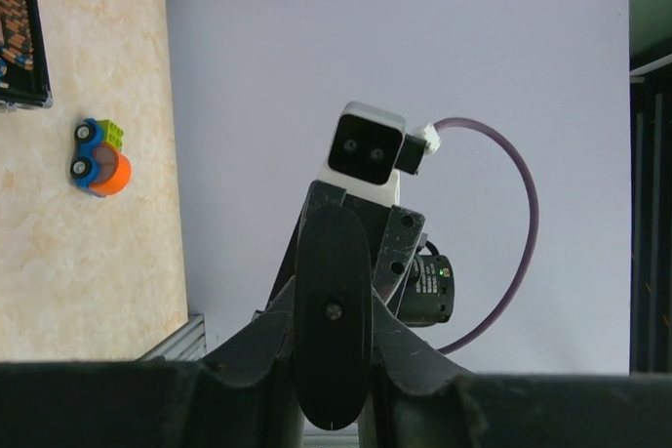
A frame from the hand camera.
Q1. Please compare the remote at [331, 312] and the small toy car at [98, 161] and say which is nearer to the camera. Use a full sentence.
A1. Comparing the remote at [331, 312] with the small toy car at [98, 161], the nearer to the camera is the remote.

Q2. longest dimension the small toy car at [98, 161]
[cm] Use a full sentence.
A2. The estimate for the length of the small toy car at [98, 161] is 10.2 cm.

